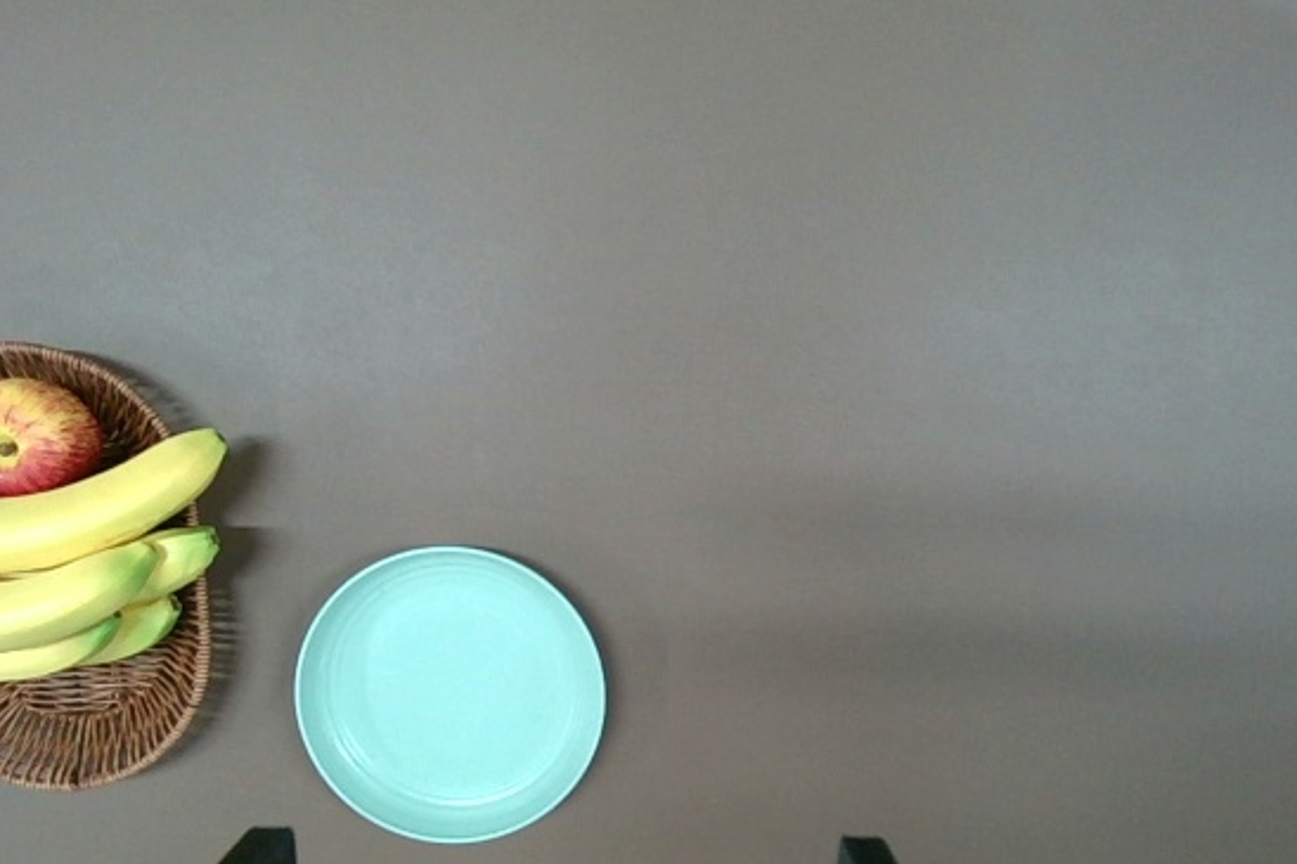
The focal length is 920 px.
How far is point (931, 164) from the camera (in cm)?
57.1
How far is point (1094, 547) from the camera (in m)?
0.61
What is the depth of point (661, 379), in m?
0.59
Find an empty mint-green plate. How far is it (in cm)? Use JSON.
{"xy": [450, 694], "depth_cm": 60.9}
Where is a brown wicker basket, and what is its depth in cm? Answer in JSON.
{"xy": [41, 720], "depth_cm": 59.8}
